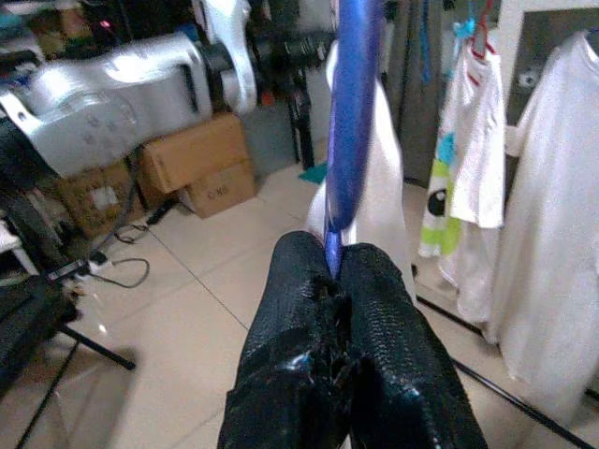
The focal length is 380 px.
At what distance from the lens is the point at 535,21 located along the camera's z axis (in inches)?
36.69

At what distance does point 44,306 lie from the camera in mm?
884

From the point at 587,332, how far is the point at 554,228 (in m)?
0.191

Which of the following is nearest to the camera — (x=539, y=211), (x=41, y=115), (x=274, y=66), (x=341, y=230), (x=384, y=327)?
(x=384, y=327)

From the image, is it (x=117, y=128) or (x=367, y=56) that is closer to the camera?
(x=367, y=56)

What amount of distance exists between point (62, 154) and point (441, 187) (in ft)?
2.801

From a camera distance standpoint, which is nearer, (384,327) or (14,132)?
(384,327)

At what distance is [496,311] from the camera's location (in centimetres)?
93.4

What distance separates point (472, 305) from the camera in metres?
0.850

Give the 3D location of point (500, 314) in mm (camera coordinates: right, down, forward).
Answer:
(505, 231, 931)

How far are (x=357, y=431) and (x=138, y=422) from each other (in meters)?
1.080

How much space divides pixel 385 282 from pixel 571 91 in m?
0.764

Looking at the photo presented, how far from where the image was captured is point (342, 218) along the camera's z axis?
0.082 metres

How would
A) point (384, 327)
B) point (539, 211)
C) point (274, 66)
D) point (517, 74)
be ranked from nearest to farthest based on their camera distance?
point (384, 327), point (274, 66), point (539, 211), point (517, 74)

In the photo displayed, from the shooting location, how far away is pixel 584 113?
0.612 m

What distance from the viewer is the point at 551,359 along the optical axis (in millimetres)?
767

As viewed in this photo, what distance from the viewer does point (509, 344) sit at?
0.919m

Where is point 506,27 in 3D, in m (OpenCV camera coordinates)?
(0.550, -0.506, 0.980)

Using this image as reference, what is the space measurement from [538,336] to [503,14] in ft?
2.632

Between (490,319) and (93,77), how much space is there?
101.4 cm

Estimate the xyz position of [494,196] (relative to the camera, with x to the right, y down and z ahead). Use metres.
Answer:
(0.339, -0.042, 0.643)

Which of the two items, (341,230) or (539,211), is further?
(539,211)

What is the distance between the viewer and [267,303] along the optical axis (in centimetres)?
7.2
